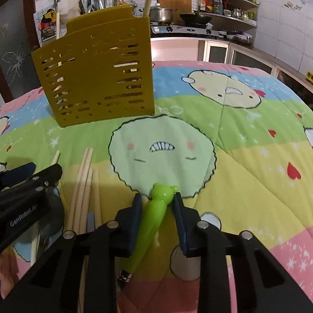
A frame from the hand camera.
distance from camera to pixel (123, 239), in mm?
70 mm
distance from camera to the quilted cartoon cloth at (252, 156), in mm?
141 mm
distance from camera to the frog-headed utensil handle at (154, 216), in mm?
105 mm
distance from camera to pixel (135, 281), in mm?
81 mm
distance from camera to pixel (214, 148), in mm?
153 mm
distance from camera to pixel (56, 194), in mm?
122 mm
